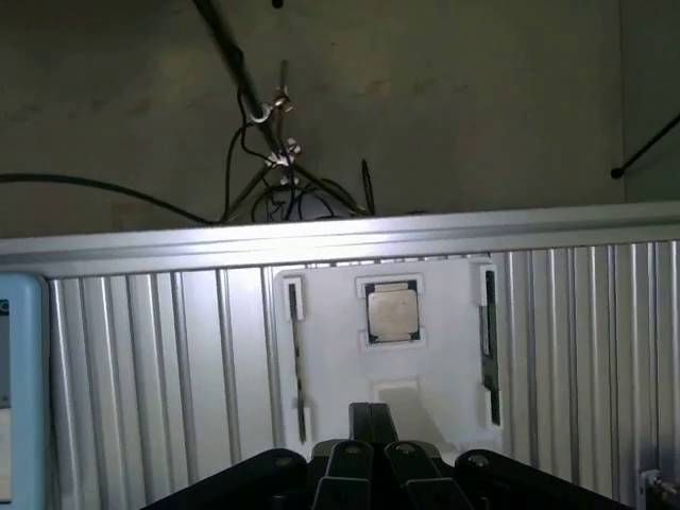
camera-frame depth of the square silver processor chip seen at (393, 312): 355 mm.
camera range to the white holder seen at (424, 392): 373 mm.
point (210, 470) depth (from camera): 373 mm.
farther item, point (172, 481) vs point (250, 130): Point (250, 130).
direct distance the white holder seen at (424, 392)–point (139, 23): 1291 mm.
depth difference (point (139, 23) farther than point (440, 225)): 794 mm.
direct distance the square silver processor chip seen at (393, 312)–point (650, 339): 255 mm.
